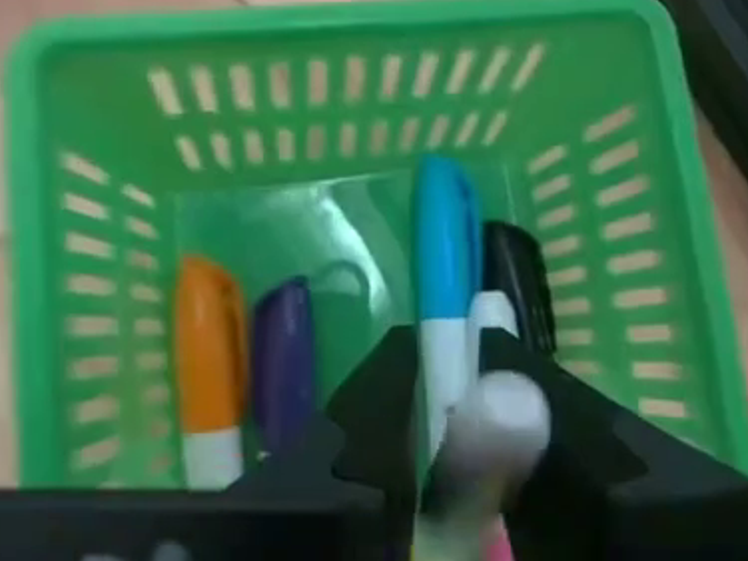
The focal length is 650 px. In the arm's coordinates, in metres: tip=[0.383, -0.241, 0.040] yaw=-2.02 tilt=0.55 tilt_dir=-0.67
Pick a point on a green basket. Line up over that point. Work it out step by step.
Green basket: at (342, 44)
Spot straight below the gripper: (401, 348)
Error right in the image ≈ -0.018 m
Error up in the image ≈ 0.052 m
Image right, in the arm's axes = (cos(yaw), sin(yaw)) = (cos(-2.02), sin(-2.02)) = (-0.434, -0.901)
Image up, in the arm's axes = (-sin(yaw), cos(yaw)) = (0.901, -0.434)
Move = error right · image right + error up · image up = -0.018 · (-0.434, -0.901) + 0.052 · (0.901, -0.434) = (0.055, -0.006) m
New position = tip + move = (0.383, -0.241) + (0.055, -0.006) = (0.438, -0.247) m
Distance to move = √(0.055² + (-0.006)²) = 0.055 m
Lined up before moving (within 0.02 m)? 0.055 ≥ 0.02, so no
